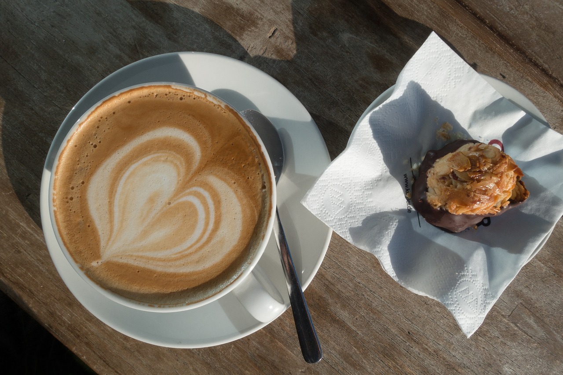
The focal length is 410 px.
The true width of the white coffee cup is 0.105 m.
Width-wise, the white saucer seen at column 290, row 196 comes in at 0.164 m.
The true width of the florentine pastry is 0.044 m.
